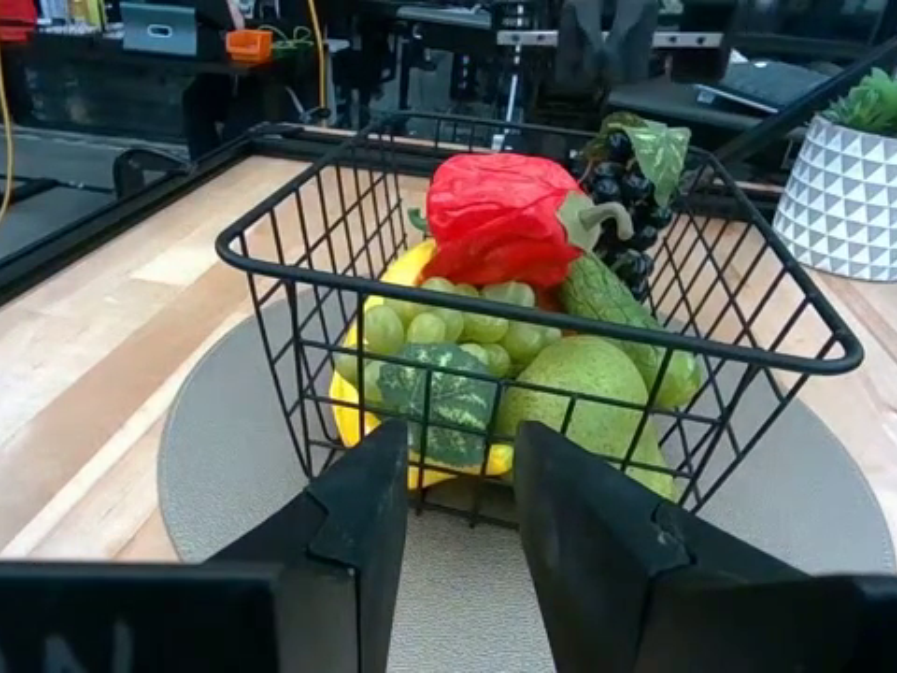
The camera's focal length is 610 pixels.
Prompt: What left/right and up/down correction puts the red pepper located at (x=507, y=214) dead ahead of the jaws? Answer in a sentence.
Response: For a straight-on approach to the red pepper located at (x=507, y=214), shift the end effector 3.8 centimetres to the right and 1.2 centimetres up.

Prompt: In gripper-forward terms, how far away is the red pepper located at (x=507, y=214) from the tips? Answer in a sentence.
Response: The remaining forward travel before the fingers are even with the red pepper located at (x=507, y=214) is 21.2 centimetres.

